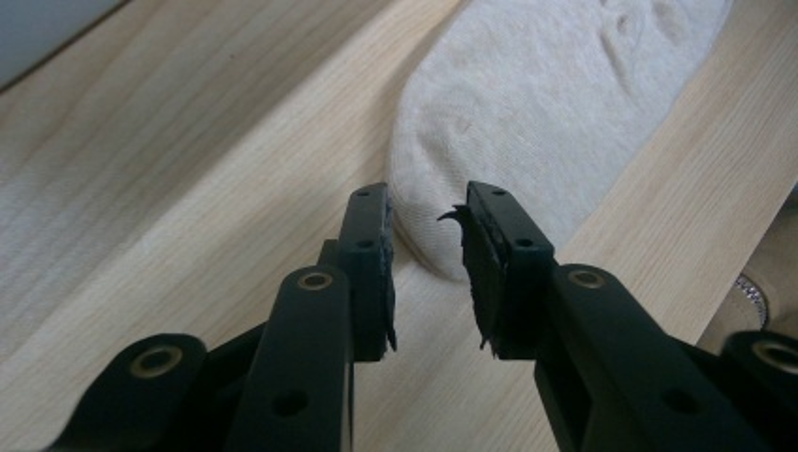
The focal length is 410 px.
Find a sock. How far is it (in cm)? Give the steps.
Position in the image: (546, 80)
Endpoints: (445, 33), (623, 167)
Apparent span = sqrt((623 - 445)**2 + (167 - 33)**2) = 223 px
Physical span ~ 8.3 cm
Depth = focal length * physical span / apparent span = 410 * 8.3 / 223 = 15.3 cm
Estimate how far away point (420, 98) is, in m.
0.13
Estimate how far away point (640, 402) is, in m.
0.05
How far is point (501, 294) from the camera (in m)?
0.08
